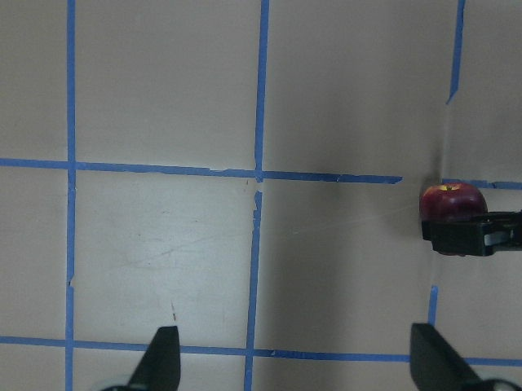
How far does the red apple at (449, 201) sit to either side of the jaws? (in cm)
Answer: Relative to the jaws, the side-to-side position of the red apple at (449, 201) is 19.4 cm right.
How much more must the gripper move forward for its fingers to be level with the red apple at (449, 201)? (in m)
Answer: Counting only the direction the gripper points, the red apple at (449, 201) is ahead of the jaw tips by 0.270 m.
